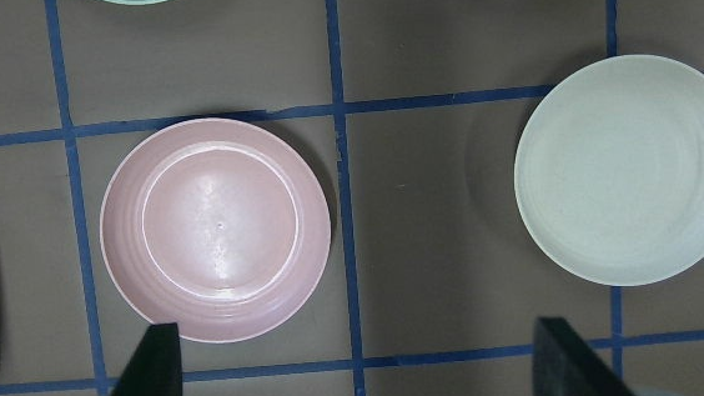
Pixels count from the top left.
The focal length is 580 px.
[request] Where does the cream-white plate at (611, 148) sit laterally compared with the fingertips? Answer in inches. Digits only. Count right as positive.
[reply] +10.1
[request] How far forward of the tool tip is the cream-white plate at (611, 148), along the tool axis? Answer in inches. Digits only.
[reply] 14.0
